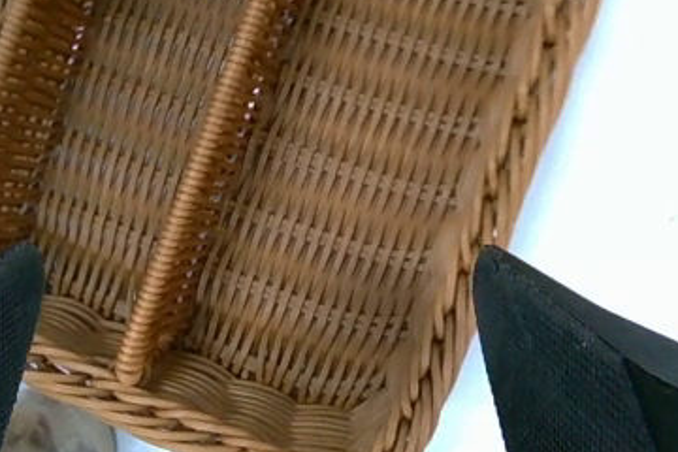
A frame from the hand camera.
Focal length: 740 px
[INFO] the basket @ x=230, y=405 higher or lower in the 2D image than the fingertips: lower
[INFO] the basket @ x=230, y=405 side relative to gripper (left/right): left
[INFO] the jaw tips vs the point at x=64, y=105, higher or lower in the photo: lower
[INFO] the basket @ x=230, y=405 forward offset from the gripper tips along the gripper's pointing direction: 3cm
